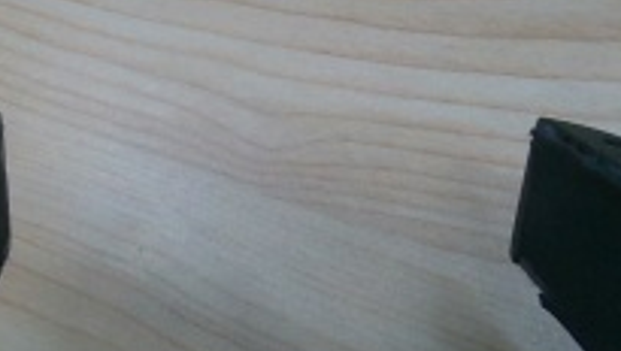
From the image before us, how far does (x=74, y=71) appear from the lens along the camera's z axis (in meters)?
0.148

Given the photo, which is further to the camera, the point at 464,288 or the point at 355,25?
the point at 355,25

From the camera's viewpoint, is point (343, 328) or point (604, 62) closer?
point (343, 328)

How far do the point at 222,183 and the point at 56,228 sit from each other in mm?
35

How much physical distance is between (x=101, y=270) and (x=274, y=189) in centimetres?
3.7

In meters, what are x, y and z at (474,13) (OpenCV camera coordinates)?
(0.036, -0.037, 0.155)

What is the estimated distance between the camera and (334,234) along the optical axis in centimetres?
12.6

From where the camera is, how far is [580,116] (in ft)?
0.459

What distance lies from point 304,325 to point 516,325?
3.5cm

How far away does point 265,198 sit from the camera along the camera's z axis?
0.130 m

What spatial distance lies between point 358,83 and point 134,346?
7.2 cm

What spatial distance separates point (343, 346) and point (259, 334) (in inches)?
0.56

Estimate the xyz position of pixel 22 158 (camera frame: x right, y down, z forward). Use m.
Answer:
(-0.062, -0.003, 0.135)

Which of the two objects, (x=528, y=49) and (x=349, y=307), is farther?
(x=528, y=49)

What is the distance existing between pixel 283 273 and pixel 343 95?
43 mm

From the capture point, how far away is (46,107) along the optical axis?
14.2 cm

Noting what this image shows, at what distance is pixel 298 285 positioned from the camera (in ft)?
0.397

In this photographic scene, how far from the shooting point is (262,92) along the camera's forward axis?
144 millimetres

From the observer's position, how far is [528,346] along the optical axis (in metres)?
0.116

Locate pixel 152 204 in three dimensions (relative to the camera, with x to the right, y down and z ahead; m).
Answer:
(-0.032, 0.006, 0.129)

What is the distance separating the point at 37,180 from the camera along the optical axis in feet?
0.435
